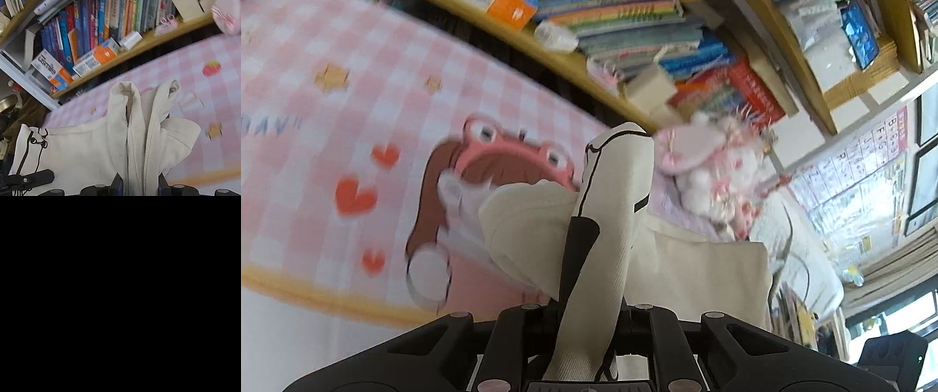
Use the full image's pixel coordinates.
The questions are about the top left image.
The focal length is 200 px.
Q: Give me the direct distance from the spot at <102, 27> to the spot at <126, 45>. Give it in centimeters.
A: roughly 10.0 cm
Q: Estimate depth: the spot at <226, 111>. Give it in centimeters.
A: Roughly 25.9 cm from the viewpoint.
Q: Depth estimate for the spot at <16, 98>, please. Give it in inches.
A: Roughly 35.4 in from the viewpoint.
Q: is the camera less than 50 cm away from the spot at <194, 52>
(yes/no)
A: Yes
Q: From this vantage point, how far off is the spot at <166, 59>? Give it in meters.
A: That's 0.457 m.
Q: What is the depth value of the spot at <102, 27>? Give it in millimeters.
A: It's 554 mm away.
